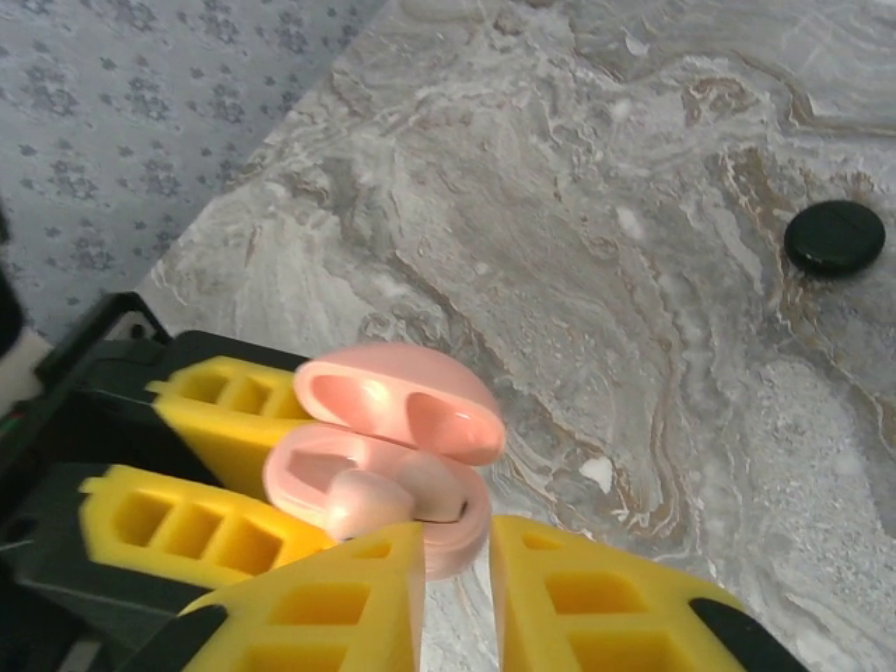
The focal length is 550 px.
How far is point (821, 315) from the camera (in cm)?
31.6
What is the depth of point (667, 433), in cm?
32.4
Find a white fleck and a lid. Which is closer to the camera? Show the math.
White fleck: pixel (598, 468), depth ≈ 33.2 cm
Lid: pixel (409, 395), depth ≈ 11.0 cm
Comparison: 11.0 < 33.2
Closer: lid
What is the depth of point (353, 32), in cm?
70.4
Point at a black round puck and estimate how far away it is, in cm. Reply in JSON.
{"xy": [835, 238], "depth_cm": 31.3}
